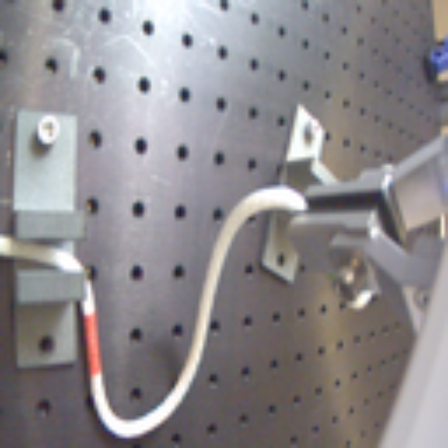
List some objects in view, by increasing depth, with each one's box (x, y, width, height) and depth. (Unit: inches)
silver metal bracket: [14, 112, 70, 256]; 5.2 in
silver metal bracket: [262, 105, 74, 179]; 9.0 in
blue object: [430, 38, 18, 39]; 15.0 in

